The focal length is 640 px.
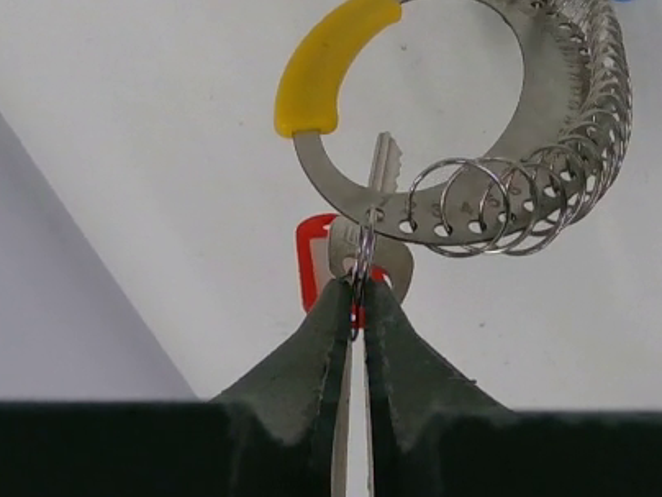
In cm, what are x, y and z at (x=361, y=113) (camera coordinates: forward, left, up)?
(36.9, -1.8, 7.8)

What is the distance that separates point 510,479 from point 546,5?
226mm

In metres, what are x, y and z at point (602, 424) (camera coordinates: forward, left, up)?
(0.033, -0.014, -0.009)

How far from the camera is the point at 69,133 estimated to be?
0.559 metres

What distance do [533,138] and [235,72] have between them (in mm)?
276

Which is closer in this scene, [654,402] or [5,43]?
[654,402]

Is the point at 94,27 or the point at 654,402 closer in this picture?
the point at 654,402

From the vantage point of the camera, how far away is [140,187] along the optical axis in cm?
55.3

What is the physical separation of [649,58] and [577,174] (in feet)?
0.478

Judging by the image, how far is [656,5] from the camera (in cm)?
24.8

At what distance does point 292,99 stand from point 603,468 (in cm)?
15.3

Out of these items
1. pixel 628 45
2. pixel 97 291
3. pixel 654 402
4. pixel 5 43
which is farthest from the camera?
pixel 97 291

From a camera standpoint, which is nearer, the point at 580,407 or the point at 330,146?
the point at 330,146

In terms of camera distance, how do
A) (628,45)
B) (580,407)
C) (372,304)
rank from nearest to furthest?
(372,304), (628,45), (580,407)

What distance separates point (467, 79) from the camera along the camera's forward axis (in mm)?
317

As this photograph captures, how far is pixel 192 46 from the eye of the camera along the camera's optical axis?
0.411 meters

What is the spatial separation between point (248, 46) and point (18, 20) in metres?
0.228

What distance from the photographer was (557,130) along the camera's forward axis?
0.552 ft

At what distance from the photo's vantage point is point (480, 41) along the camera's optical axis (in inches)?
11.81

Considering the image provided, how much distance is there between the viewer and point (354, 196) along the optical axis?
0.155 meters

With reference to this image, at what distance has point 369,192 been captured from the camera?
6.08 inches

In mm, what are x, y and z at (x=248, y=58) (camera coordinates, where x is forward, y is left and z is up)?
(390, 50, 116)

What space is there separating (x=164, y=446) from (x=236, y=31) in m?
0.378
